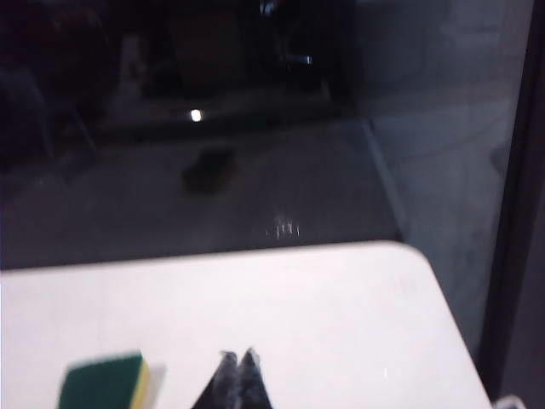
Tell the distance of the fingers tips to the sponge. I estimate 0.293 m.
